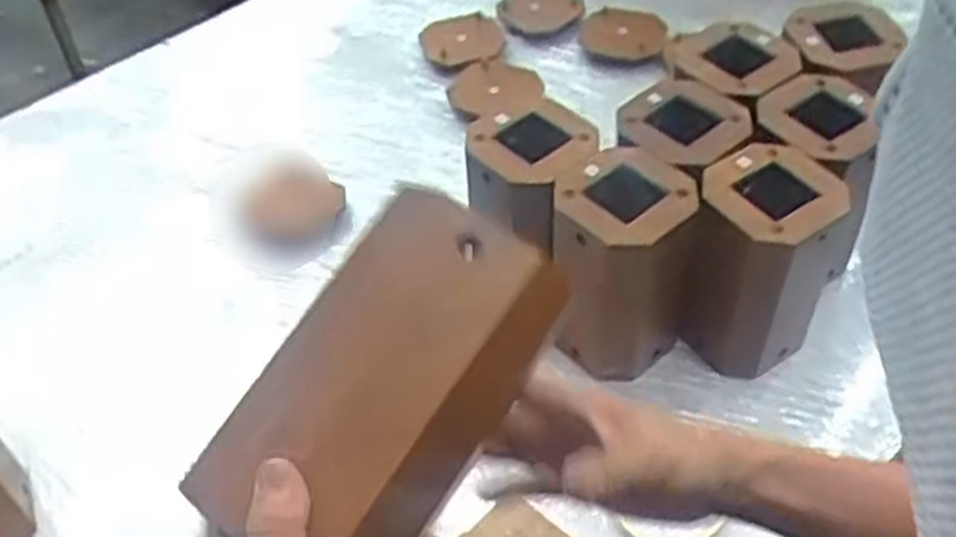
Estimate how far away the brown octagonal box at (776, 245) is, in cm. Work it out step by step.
Endpoints: (786, 146), (742, 378)
True span ≈ 19.2 cm
Apparent span = √((786 − 742)² + (378 − 146)²) = 236 px
Focal length ≈ 950 px
Distance from the camera = focal length × true span ÷ apparent span = 950 × 19.2 ÷ 236 = 77.3 cm
